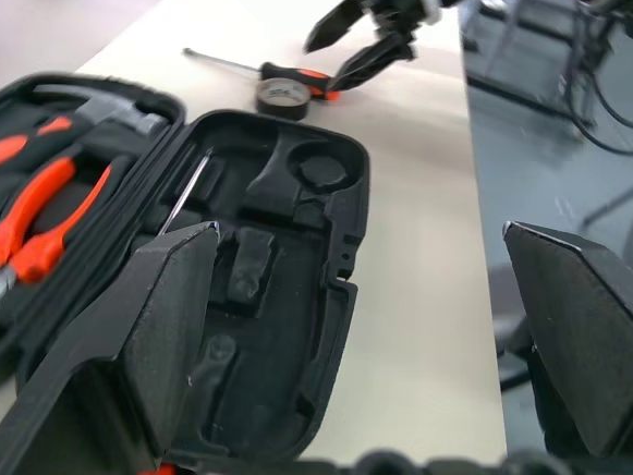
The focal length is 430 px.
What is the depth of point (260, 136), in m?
0.343
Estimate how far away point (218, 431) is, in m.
0.196
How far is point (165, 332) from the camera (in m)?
0.071
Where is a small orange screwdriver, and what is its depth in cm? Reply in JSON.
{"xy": [314, 80], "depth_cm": 41.6}
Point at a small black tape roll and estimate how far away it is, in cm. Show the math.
Pixel: (282, 98)
Edge pixels: (256, 92), (308, 103)
Size in the image = √((308 - 256)² + (103 - 92)²) = 53 px
Physical size ≈ 5.0 cm
Distance from the camera = focal length · physical size / size in the image = 430 · 5.0 / 53 = 40.6 cm
